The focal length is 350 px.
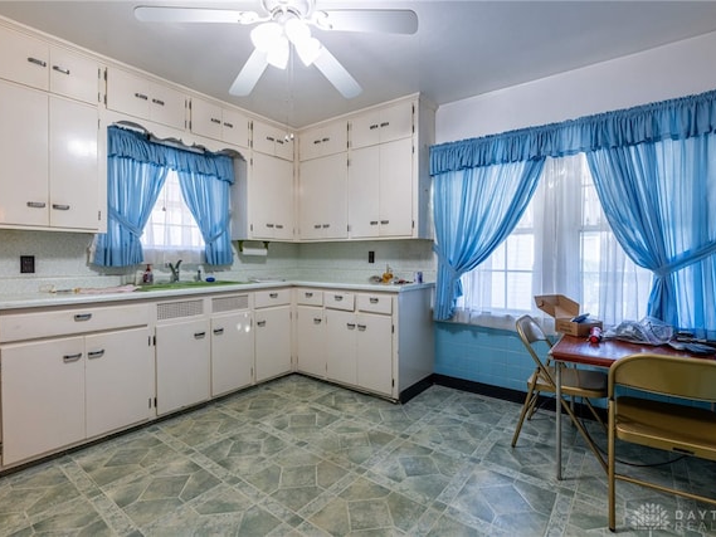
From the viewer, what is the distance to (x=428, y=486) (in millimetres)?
1908

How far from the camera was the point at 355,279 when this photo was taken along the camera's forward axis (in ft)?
13.1

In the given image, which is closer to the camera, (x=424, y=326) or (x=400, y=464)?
(x=400, y=464)

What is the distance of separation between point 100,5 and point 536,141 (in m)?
2.99

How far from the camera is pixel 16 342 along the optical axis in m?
2.04

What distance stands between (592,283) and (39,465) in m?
3.78

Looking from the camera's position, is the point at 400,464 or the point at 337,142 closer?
the point at 400,464

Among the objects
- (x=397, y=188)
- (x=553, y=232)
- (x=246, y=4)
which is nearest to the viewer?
(x=246, y=4)

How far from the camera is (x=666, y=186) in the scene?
2.28 meters

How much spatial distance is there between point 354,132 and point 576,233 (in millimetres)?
2222

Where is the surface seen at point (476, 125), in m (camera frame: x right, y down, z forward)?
(1.07, -1.29, 3.14)

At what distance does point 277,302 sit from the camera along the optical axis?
3.54m

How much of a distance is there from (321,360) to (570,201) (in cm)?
256

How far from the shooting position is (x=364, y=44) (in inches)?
93.1

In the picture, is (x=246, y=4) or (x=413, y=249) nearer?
(x=246, y=4)

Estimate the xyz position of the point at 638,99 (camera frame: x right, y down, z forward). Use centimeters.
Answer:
(196, -118, 241)

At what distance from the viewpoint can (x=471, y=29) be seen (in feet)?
7.21

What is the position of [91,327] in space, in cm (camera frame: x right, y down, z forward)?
(-169, 38, 231)

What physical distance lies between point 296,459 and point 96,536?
0.97 meters

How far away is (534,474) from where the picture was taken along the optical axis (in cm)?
198

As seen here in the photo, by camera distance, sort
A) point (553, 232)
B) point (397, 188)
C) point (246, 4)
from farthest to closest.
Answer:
point (397, 188), point (553, 232), point (246, 4)

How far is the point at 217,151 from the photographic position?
131 inches

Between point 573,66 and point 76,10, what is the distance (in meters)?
3.30
